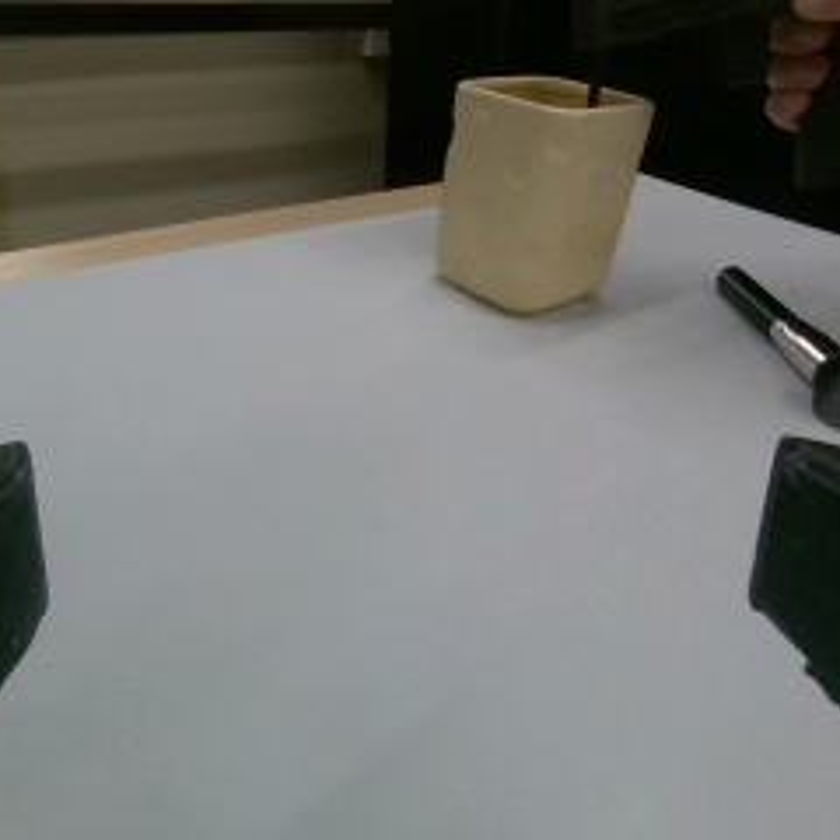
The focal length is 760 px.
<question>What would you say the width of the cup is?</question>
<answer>Looks like 3.8 inches.</answer>
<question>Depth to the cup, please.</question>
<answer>Around 14.7 inches.</answer>
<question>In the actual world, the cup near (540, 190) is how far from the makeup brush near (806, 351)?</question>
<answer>6.0 inches</answer>
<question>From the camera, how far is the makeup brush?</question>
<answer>Estimated at 14.7 inches.</answer>
